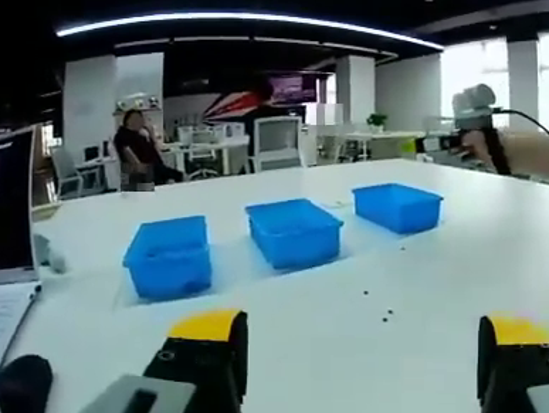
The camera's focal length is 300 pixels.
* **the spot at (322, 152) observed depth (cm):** 514.4
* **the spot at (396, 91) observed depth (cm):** 478.7
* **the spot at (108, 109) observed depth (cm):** 405.6
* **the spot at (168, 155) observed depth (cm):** 338.4
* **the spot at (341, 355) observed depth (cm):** 24.3
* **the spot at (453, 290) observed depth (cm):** 30.4
